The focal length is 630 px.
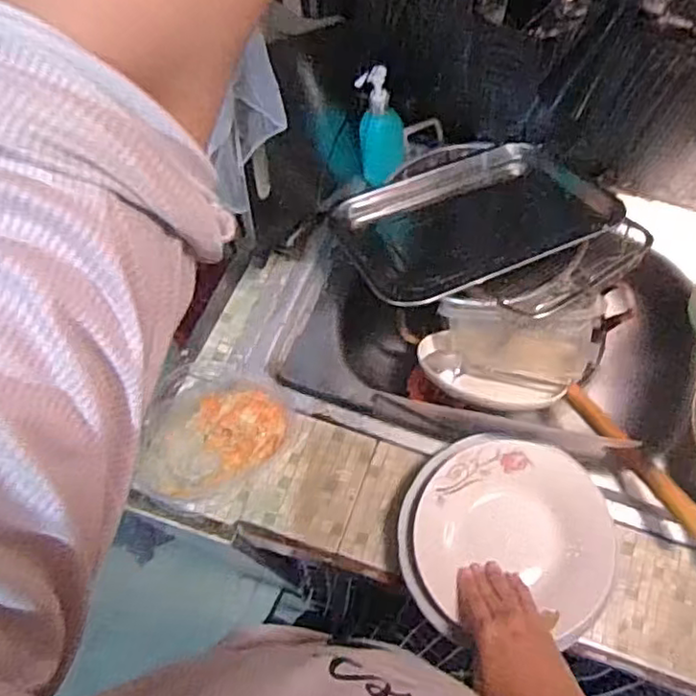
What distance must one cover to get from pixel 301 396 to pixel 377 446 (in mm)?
111

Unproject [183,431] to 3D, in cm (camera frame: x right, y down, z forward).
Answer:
(-18.3, 9.5, 73.2)

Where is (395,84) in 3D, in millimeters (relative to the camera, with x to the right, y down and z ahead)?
(64, -337, 822)

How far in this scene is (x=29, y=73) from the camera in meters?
0.18

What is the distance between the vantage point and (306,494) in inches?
28.80

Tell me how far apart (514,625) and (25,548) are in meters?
0.49

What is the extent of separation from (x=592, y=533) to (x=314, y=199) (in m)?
0.52

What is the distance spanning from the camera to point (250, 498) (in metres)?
0.72

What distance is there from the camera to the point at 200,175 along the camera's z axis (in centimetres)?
22.4

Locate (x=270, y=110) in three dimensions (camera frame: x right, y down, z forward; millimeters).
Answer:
(-70, -223, 613)

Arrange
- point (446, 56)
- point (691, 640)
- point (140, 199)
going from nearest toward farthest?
point (140, 199) → point (691, 640) → point (446, 56)

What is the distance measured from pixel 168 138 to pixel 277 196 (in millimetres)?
620

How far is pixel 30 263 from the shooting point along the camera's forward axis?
0.17 metres

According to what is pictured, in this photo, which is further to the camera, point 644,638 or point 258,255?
point 258,255

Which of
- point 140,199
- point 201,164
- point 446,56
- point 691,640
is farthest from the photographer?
point 446,56

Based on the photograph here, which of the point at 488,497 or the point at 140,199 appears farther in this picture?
the point at 488,497

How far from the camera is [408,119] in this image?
2.802 feet

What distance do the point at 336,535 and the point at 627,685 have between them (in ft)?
2.18

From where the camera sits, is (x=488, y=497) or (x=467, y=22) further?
(x=467, y=22)

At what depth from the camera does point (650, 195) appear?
0.86 metres

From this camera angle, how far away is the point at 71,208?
17.8 centimetres

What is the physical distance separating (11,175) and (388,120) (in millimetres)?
721

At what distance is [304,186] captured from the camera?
82.2cm
